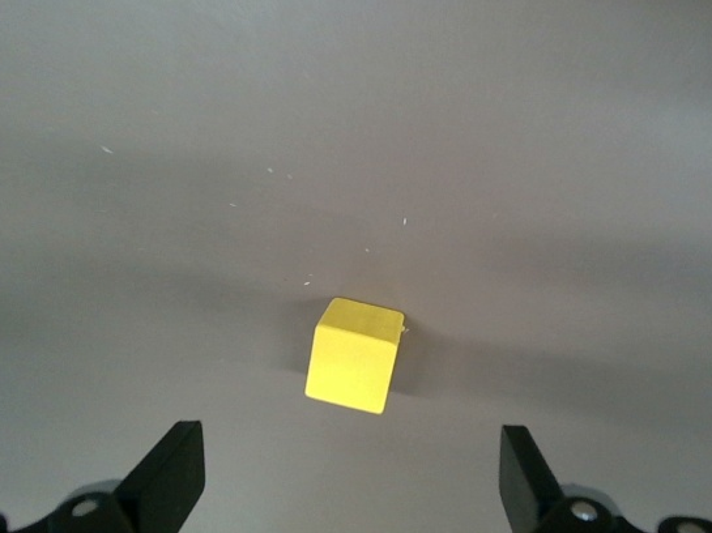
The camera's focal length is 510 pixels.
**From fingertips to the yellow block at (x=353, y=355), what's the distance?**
13.1 cm.

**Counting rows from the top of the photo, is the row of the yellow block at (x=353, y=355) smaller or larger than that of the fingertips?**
Smaller.

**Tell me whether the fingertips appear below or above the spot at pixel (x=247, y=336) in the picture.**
Below.

